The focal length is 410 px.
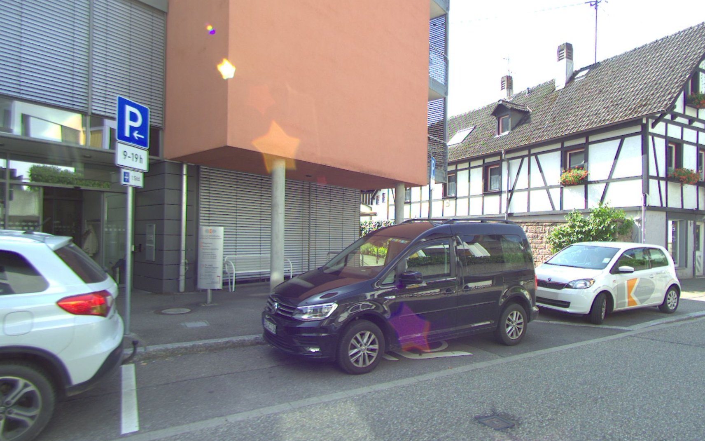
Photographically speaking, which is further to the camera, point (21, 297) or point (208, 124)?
point (208, 124)

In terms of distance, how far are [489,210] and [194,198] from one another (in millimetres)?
13893

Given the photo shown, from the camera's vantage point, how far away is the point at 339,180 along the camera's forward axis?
41.8 ft

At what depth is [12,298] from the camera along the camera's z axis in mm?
3082

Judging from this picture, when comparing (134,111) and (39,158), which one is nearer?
(134,111)

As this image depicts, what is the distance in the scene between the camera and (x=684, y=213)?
14.6 m

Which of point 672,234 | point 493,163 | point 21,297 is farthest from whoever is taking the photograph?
point 493,163

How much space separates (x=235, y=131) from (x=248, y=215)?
365 centimetres

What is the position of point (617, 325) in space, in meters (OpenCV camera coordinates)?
(4.85, 1.84, 7.30)

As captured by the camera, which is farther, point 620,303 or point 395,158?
point 395,158

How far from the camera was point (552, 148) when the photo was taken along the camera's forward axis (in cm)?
1637

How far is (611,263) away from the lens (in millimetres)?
7760

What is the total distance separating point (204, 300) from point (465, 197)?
1548 centimetres

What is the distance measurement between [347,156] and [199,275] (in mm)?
4542

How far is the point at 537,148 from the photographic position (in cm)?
1707

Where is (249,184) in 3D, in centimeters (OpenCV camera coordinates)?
(-283, -95, 1117)

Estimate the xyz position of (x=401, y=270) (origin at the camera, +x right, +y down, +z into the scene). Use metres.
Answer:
(0.61, 0.60, 5.08)

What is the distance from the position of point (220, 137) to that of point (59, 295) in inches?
195

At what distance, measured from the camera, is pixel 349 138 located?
10439 mm

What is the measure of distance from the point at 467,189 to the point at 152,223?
15.3 metres

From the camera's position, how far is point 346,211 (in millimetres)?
14232

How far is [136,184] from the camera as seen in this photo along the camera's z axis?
19.8 feet

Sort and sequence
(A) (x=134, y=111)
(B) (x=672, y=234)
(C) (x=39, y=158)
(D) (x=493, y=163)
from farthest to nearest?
(D) (x=493, y=163)
(B) (x=672, y=234)
(C) (x=39, y=158)
(A) (x=134, y=111)
